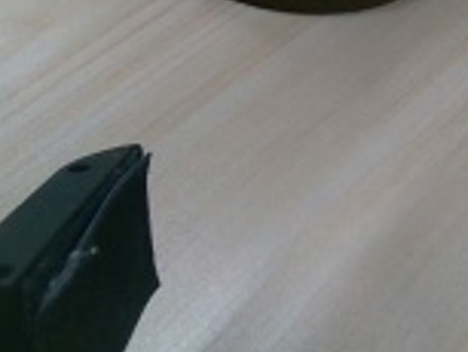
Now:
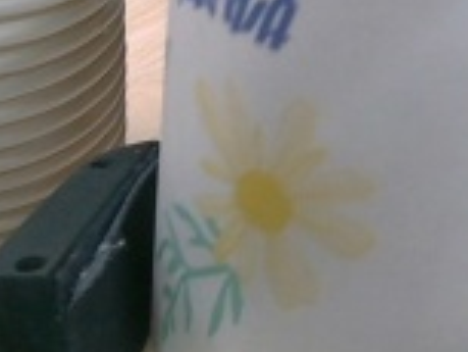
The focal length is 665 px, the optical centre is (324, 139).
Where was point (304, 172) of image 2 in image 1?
out of view
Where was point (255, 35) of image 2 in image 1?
out of view
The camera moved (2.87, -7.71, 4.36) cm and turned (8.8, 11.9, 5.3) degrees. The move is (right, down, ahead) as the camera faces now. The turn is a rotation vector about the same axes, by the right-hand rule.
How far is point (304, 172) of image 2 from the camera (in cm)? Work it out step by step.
Same point in image 1: out of view, so can't triangulate
Estimated depth: about 4.8 cm
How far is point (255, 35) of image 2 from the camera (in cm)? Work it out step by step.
Same point in image 1: out of view, so can't triangulate
Estimated depth: about 4.7 cm
